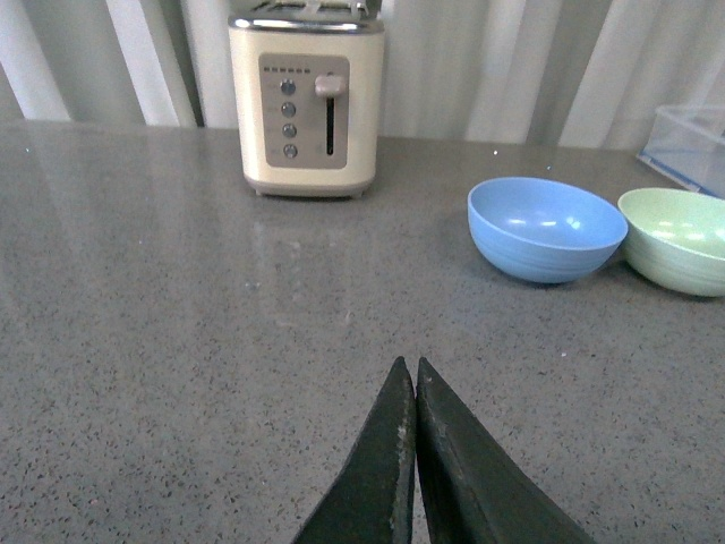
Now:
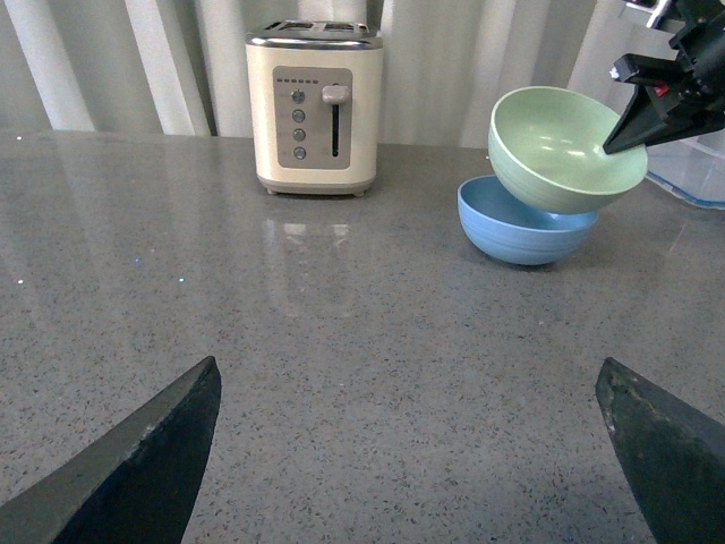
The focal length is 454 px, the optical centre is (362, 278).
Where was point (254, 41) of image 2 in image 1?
[238, 24]
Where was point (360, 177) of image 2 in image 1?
[358, 177]
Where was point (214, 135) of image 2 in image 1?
[200, 126]
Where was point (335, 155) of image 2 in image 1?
[330, 154]
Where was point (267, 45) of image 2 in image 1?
[253, 29]
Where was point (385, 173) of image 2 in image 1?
[385, 171]
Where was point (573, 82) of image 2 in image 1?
[590, 70]
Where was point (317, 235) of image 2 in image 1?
[310, 244]
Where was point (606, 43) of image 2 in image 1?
[628, 27]
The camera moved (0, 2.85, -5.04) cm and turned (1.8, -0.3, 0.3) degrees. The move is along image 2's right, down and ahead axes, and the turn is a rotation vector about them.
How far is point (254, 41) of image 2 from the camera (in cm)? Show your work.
In image 1: (238, 24)
Lens distortion: small
Corrected for the turn = (238, 24) rotated by (-1.8, 0.3, -0.3) degrees = (241, 43)
Disparity in x = 241 - 254 = -13 px
Pixels from centre = 241 - 362 = -121 px
Depth = (focal length × move right - pixels from centre × move ahead) / disparity = (454 × 0 - (-121) × (-5.04)) / (-13) = (0 - 609.84) / (-13) = -609.84 / (-13) = 46.9 cm
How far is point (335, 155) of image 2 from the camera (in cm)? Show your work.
In image 1: (330, 154)
Lens distortion: small
Corrected for the turn = (330, 154) rotated by (-1.8, 0.3, -0.3) degrees = (332, 169)
Disparity in y = 169 - 155 = 14 px
Pixels from centre = 169 - 278 = -109 px
Depth = (focal length × move down - pixels from centre × move ahead) / disparity = (454 × 2.85 - (-109) × (-5.04)) / 14 = (1293.9 - 549.36) / 14 = 744.54 / 14 = 53.2 cm
